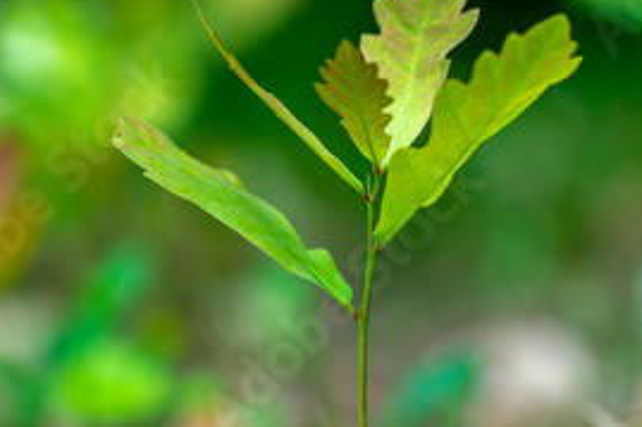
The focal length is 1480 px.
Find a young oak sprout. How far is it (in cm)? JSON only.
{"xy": [394, 170], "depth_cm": 32.7}
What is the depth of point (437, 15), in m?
0.321
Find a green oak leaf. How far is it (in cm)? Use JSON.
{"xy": [227, 203], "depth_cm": 32.7}
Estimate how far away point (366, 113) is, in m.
0.320
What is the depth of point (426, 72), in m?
0.327
